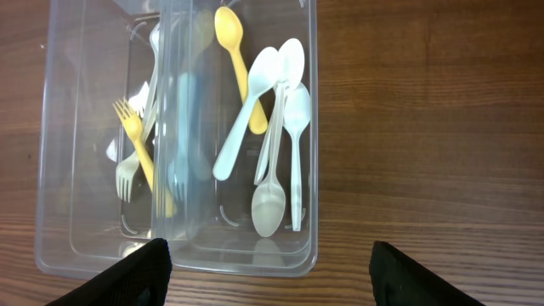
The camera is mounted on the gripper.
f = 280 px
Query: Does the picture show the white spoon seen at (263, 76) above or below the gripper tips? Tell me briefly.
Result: In the picture, the white spoon seen at (263, 76) is above the gripper tips.
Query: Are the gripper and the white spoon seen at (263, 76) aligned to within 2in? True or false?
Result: true
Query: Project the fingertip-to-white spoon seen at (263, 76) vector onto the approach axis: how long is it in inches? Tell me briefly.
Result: 9.5in along the approach axis.
